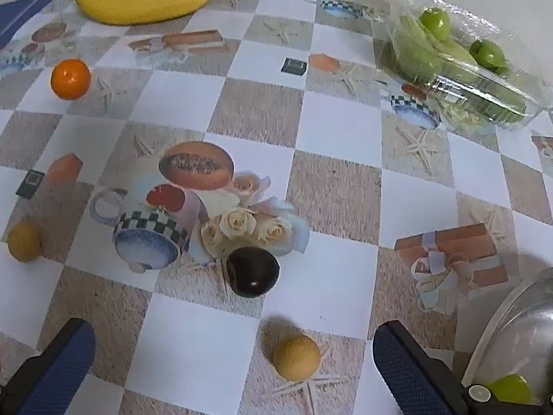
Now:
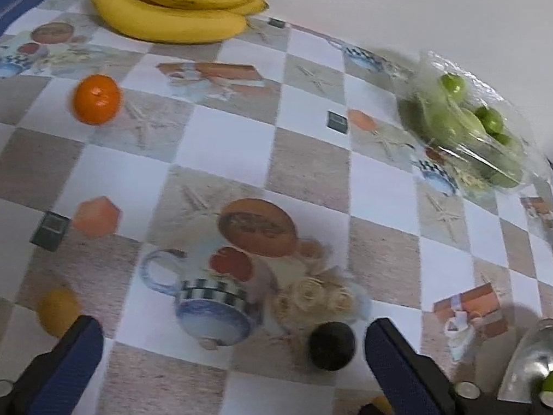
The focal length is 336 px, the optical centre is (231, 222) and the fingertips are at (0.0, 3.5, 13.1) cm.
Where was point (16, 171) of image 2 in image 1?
[11, 144]
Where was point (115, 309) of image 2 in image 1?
[67, 239]
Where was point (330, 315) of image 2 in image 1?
[258, 244]
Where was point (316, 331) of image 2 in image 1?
[232, 255]
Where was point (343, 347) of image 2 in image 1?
[257, 271]
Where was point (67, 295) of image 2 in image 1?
[36, 230]
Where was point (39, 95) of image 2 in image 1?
[32, 83]
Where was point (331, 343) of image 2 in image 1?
[245, 267]
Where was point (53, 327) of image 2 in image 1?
[22, 254]
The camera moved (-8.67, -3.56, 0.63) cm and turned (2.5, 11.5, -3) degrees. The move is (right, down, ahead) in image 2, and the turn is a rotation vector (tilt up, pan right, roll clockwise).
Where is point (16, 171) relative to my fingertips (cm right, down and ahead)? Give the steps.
In image 1: (11, 144)
Lens distortion: too large to triangulate
Depth by eye ≈ 20.2 cm
Right of the camera ≈ -15.4 cm
Down from the camera ≈ -3.6 cm
From the fingertips = (right, down, depth) - fingertips = (-15.4, -3.6, 20.2) - (0.0, 3.5, 13.1) = (-15.4, -7.1, 7.1) cm
Would the fingertips close on that exact spot? no
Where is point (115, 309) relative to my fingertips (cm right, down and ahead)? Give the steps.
In image 1: (67, 239)
Lens distortion: too large to triangulate
Depth by eye ≈ 17.7 cm
Right of the camera ≈ -6.5 cm
Down from the camera ≈ 4.9 cm
From the fingertips = (right, down, depth) - fingertips = (-6.5, 4.9, 17.7) - (0.0, 3.5, 13.1) = (-6.5, 1.4, 4.6) cm
Would the fingertips close on that exact spot? no
